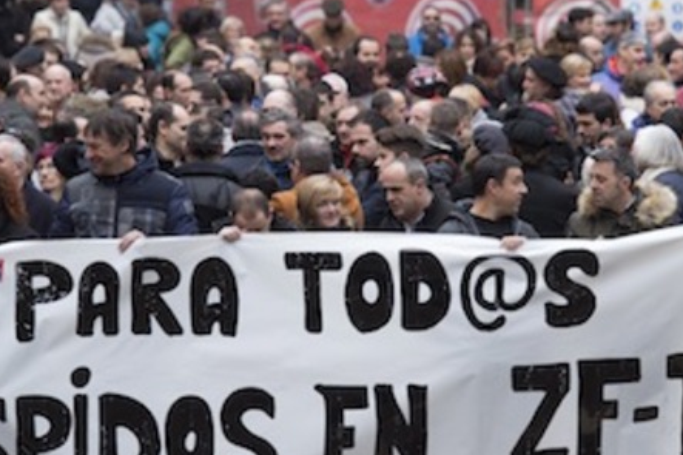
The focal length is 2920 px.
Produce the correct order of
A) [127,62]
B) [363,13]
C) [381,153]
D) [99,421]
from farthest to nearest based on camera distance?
1. [363,13]
2. [127,62]
3. [381,153]
4. [99,421]

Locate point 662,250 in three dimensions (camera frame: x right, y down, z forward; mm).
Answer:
(1050, 76, 9550)

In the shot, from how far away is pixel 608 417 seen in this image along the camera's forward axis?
9607 millimetres

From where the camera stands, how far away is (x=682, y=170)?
36.3 ft

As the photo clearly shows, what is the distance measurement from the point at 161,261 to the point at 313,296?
509mm

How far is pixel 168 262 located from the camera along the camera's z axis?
933 cm

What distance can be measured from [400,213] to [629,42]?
8.39 meters

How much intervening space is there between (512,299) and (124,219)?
1395 millimetres

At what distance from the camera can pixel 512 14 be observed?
24.6 metres

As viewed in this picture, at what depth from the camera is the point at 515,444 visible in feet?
31.4

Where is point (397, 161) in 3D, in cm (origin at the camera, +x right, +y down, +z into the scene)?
(19, -23, 1024)

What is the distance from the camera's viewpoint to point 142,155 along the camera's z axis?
10.4 meters

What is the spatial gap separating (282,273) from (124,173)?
0.87 metres

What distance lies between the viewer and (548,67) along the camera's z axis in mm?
14287

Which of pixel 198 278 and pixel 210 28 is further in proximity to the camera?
pixel 210 28

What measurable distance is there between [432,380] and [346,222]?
2.87 feet

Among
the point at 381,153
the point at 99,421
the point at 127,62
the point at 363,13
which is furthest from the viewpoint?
the point at 363,13

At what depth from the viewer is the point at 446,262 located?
9470 millimetres

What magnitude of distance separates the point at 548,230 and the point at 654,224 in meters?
0.69

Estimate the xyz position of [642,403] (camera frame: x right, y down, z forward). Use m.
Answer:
(0.99, 0.58, 9.64)

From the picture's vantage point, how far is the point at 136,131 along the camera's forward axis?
10150mm

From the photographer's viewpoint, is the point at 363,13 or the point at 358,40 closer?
the point at 358,40

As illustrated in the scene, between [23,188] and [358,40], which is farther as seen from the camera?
[358,40]
